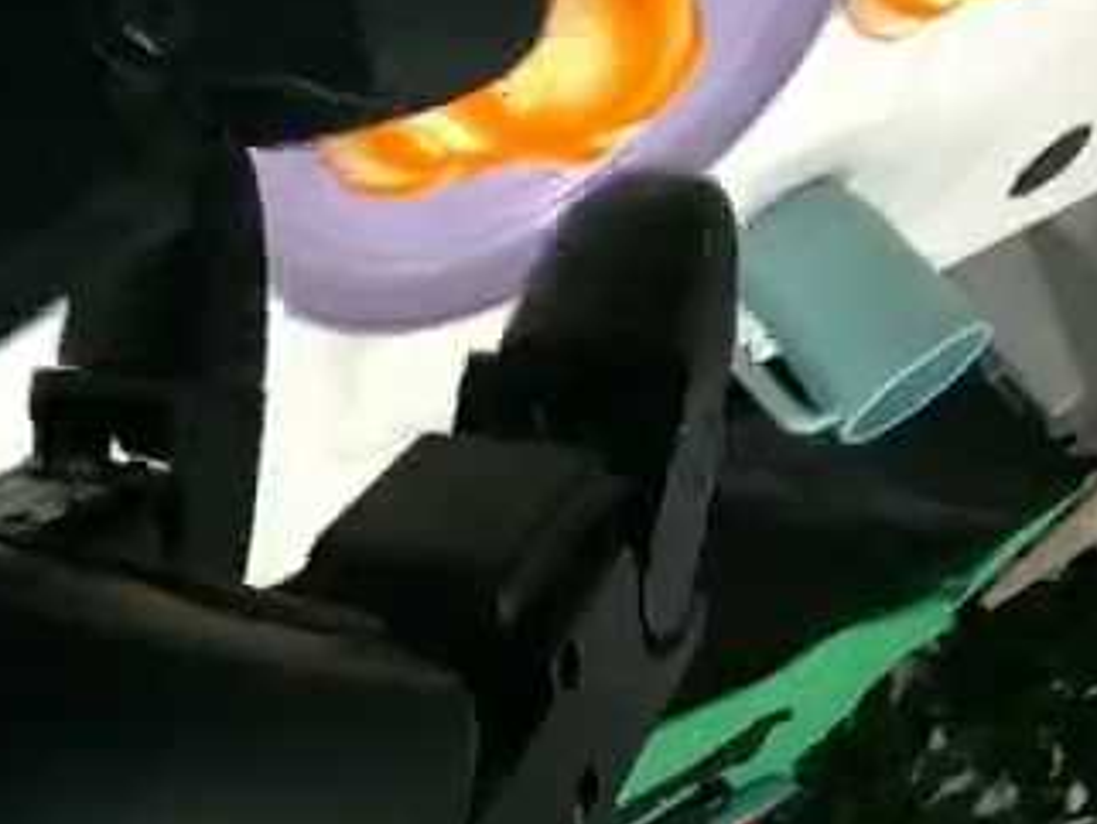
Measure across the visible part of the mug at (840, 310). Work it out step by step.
Actual size ~ 9.0 cm
Edge pixels: (755, 395), (908, 243)
Size in the image = sqrt((908 - 755)**2 + (395 - 243)**2) = 216 px
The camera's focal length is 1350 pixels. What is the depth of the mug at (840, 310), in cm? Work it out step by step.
Distance = focal length * actual size / size in the image = 1350 * 9.0 / 216 = 56.2 cm
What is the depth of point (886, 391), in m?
0.577
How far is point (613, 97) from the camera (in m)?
0.338
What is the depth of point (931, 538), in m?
1.111
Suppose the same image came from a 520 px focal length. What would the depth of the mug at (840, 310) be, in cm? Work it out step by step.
Distance = focal length * actual size / size in the image = 520 * 9.0 / 216 = 21.7 cm
